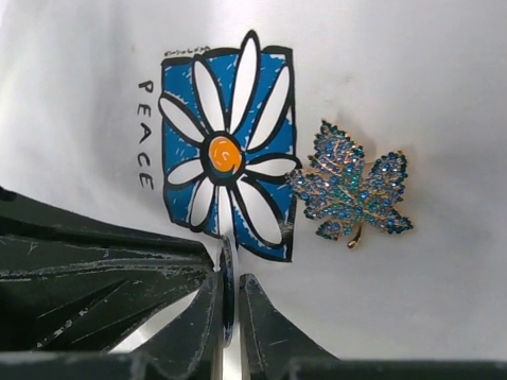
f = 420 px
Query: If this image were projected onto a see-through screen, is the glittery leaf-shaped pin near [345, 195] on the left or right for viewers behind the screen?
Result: left
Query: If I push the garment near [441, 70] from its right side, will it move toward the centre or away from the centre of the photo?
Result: toward the centre
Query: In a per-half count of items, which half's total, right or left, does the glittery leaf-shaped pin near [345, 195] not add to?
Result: left
